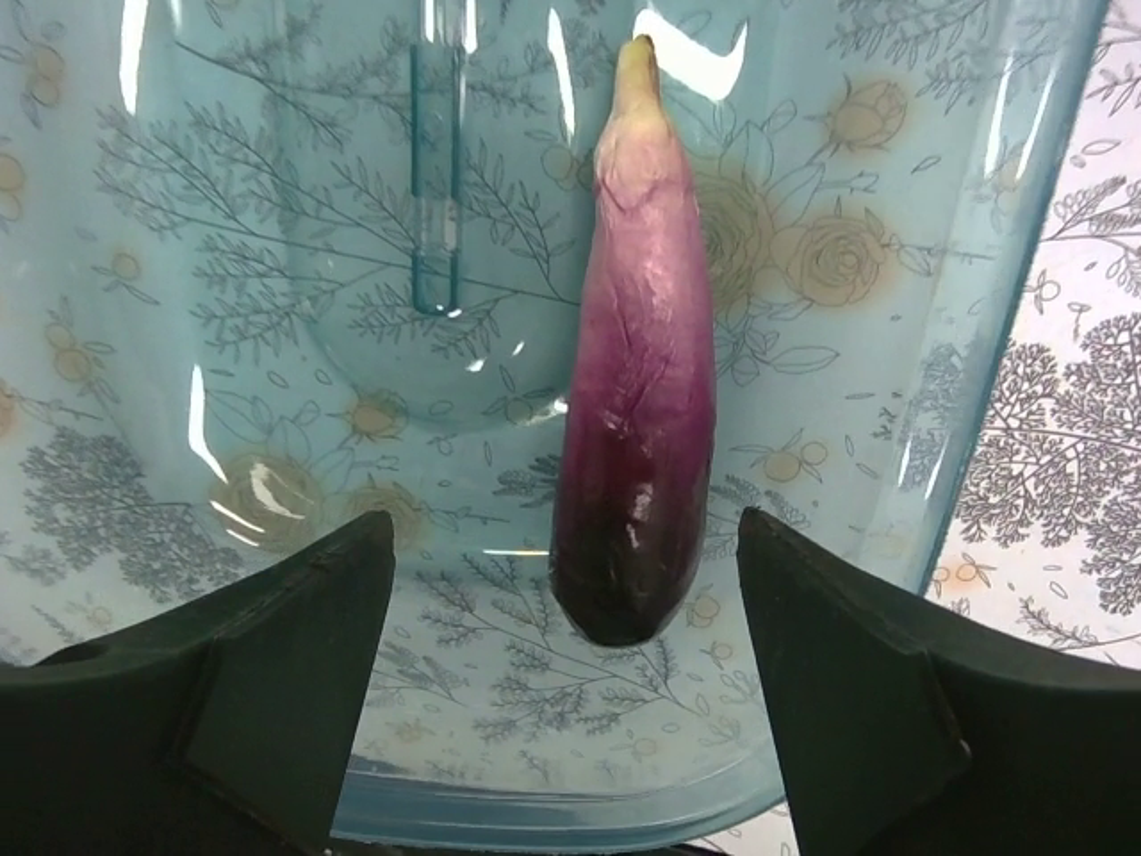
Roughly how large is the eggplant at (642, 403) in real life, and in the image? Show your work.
True span ≈ 14.4 cm
Endpoints: (614, 647), (675, 133)
Span in pixels = √((675 − 614)² + (647 − 133)²) = 518 px
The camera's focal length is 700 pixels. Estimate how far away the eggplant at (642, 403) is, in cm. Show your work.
Distance from the camera = focal length × true span / span in pixels = 700 × 14.4 / 518 = 19.5 cm
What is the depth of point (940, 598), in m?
0.25
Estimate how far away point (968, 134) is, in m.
0.19
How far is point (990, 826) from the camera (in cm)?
6.3
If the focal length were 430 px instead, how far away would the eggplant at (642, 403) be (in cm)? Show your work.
Distance from the camera = focal length × true span / span in pixels = 430 × 14.4 / 518 = 12.0 cm
